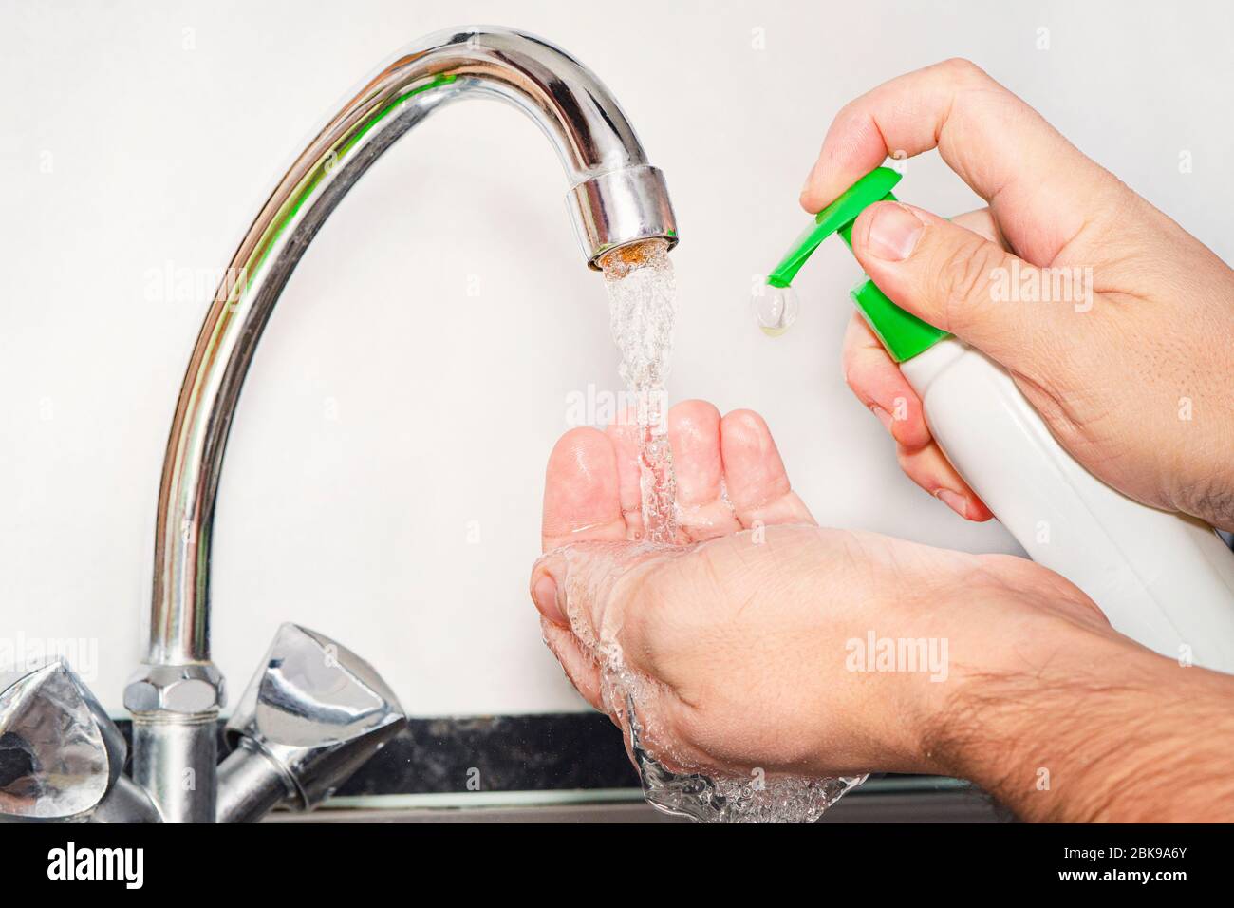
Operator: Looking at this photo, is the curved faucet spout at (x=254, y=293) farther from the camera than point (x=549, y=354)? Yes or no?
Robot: No
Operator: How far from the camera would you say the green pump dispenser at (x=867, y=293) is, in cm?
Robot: ~40.1 centimeters
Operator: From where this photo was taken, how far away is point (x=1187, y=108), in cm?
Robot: ~48.3 centimeters
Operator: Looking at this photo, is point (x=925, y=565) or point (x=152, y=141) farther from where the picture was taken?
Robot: Point (x=152, y=141)
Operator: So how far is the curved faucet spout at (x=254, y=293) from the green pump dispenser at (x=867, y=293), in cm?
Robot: ~15.9 centimeters
